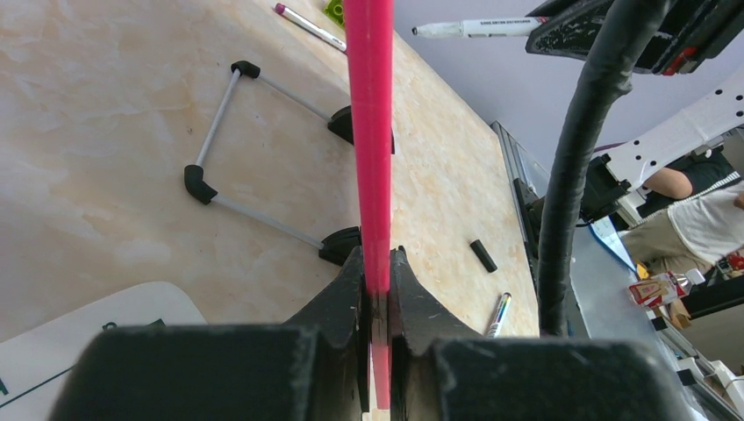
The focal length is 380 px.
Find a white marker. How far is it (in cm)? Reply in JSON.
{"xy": [510, 26], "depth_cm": 23.4}
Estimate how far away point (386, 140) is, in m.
0.07
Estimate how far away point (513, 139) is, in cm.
90.2
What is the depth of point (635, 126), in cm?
83.8
